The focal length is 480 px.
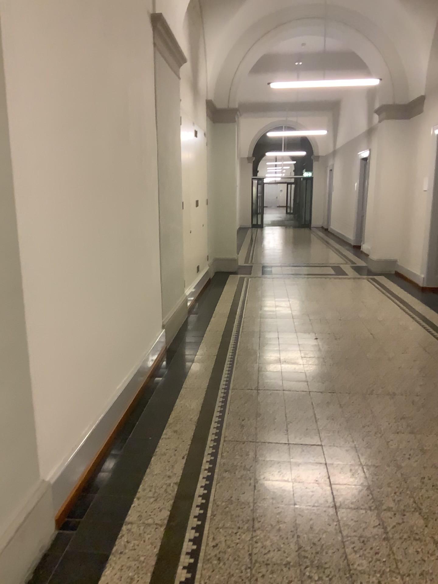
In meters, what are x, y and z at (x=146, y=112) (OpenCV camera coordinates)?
(-0.57, -1.37, 3.82)

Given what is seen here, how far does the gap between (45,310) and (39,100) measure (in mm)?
902

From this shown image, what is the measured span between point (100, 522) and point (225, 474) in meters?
0.71

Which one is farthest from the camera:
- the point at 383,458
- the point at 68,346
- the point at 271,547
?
the point at 383,458

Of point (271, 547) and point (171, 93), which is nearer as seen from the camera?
point (271, 547)

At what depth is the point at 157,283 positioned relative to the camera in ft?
14.6

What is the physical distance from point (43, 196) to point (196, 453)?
1691 millimetres

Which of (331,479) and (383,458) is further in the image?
(383,458)

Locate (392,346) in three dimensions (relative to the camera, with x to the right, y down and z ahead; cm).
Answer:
(172, 60, 477)

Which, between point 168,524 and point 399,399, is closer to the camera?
point 168,524

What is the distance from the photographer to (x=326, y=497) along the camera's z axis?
242 cm

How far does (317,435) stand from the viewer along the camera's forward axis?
9.98 ft

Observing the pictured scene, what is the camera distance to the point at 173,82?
15.9 feet

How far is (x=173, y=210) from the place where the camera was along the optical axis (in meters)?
4.86

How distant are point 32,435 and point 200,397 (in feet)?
5.79

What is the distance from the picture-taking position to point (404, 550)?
82.1 inches

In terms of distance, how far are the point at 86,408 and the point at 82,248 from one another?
90cm

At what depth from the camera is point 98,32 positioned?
2783 mm

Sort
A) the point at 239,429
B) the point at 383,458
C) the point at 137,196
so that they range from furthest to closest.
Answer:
the point at 137,196
the point at 239,429
the point at 383,458

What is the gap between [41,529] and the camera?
6.68ft

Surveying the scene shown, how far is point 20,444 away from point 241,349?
295cm

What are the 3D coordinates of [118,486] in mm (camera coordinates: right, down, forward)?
(-520, 1046, 2525)

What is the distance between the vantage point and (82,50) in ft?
8.33
